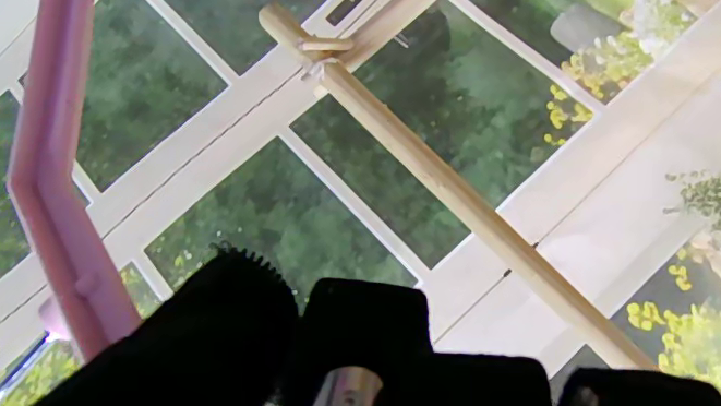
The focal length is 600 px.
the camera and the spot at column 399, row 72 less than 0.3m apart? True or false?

False.

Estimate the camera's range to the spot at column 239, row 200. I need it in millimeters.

594

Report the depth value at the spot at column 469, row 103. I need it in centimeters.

56.2

